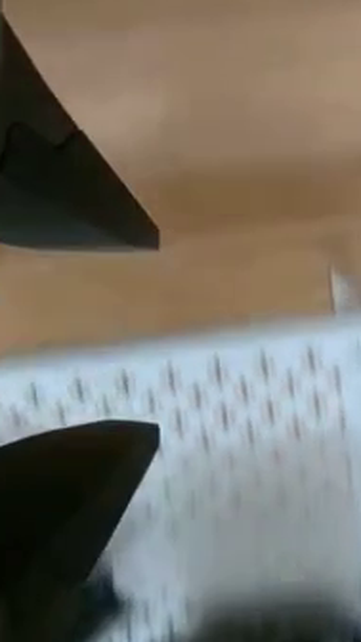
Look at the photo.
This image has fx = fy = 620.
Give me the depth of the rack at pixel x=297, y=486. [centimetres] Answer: ~21.5 cm
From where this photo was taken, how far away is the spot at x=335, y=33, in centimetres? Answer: ~30.9 cm
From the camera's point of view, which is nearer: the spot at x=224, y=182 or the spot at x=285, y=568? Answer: The spot at x=285, y=568
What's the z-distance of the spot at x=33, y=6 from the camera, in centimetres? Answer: ~32.3 cm
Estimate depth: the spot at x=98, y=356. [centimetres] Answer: ~21.2 cm
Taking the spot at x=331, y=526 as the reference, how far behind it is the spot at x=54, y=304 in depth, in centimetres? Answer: ~14.1 cm
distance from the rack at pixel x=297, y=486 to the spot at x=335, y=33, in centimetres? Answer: ~23.1 cm
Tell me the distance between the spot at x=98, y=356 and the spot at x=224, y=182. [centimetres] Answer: ~15.6 cm
